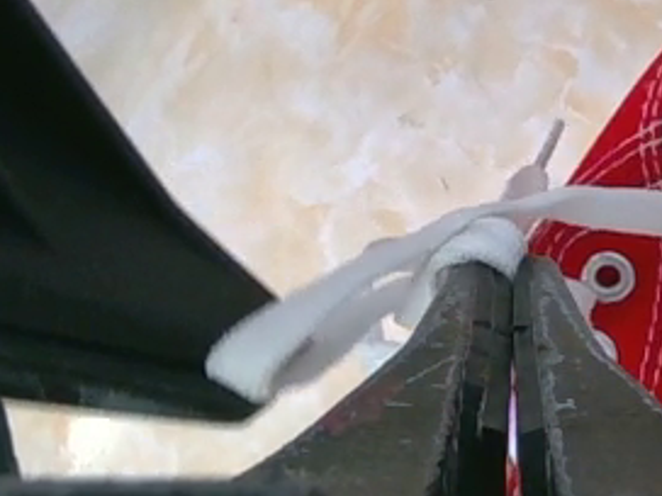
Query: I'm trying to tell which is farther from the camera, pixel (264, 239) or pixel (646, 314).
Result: pixel (264, 239)
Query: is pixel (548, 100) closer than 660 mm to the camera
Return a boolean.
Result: true
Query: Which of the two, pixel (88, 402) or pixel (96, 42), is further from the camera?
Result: pixel (96, 42)
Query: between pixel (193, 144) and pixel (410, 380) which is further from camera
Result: pixel (193, 144)
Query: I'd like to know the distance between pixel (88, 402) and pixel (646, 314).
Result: 97 mm
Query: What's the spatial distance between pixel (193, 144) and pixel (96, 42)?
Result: 89 mm
